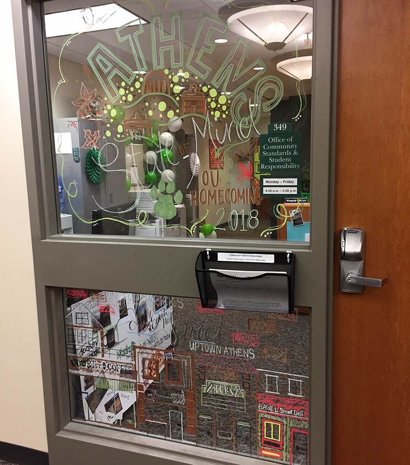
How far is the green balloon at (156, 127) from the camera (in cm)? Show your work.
Edge pixels: (156, 119), (156, 134)
Real span: about 5.8 cm
Span in the image = 134 - 119 = 15 px
Focal length: about 430 px
Distance = focal length * real span / span in the image = 430 * 5.8 / 15 = 166.3 cm
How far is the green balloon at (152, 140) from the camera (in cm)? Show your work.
Edge pixels: (152, 133), (152, 147)
Real span: about 5.7 cm
Span in the image = 147 - 133 = 14 px
Distance = focal length * real span / span in the image = 430 * 5.7 / 14 = 175.1 cm
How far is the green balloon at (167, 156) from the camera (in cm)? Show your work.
Edge pixels: (167, 149), (167, 163)
Real span: about 5.6 cm
Span in the image = 163 - 149 = 14 px
Distance = focal length * real span / span in the image = 430 * 5.6 / 14 = 172.0 cm
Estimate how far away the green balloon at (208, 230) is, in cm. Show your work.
Edge pixels: (213, 225), (204, 235)
Real span: about 5.3 cm
Span in the image = sqrt((213 - 204)^2 + (235 - 225)^2) = 13 px
Distance = focal length * real span / span in the image = 430 * 5.3 / 13 = 175.3 cm
